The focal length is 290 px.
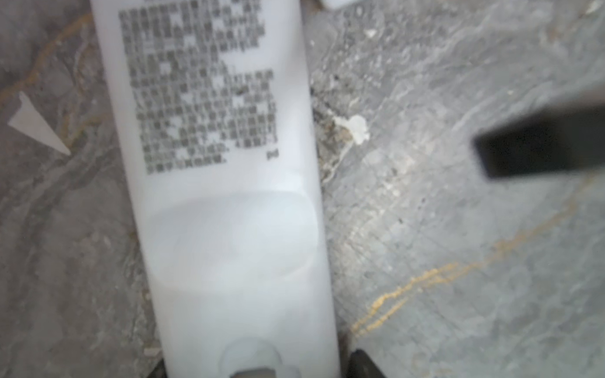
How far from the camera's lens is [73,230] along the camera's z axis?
8.0 centimetres

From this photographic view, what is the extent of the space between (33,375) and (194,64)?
0.350 ft

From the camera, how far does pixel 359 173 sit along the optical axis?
93 millimetres

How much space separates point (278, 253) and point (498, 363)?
0.091 m

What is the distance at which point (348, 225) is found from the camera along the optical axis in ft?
0.309

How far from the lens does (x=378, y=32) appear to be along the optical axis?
0.089m

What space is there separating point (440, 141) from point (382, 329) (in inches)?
2.32

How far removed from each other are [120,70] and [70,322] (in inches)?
2.99

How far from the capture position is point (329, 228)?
93 millimetres

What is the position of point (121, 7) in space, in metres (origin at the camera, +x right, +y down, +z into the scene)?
(-0.040, -0.037, 0.061)

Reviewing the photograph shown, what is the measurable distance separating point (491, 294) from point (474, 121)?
53mm

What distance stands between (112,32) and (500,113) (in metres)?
0.108

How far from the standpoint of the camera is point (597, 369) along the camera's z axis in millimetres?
115

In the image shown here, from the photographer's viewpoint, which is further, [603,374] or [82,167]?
[603,374]

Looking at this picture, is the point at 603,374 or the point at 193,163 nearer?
the point at 193,163

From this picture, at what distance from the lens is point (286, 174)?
71 millimetres

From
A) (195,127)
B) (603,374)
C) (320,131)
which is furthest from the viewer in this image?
(603,374)

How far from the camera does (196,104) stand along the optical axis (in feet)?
0.215

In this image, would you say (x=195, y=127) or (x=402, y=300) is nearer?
(x=195, y=127)

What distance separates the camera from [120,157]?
3.18 inches

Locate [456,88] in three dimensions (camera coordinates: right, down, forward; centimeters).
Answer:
(4.4, -2.7, 9.5)

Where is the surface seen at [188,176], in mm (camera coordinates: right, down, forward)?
(-27, -3, 66)

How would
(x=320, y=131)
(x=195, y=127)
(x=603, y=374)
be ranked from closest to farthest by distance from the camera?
(x=195, y=127) < (x=320, y=131) < (x=603, y=374)
